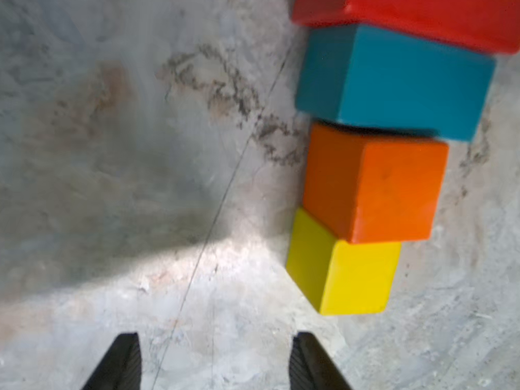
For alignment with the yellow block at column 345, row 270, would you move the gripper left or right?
right
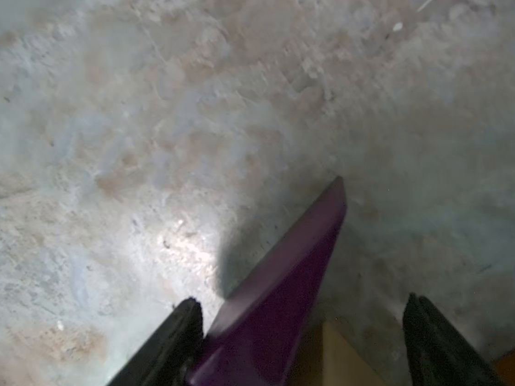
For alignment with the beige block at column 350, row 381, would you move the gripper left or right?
right
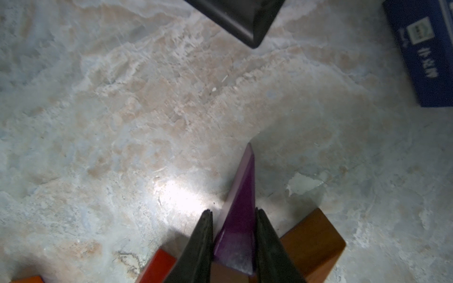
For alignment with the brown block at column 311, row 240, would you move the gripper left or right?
right
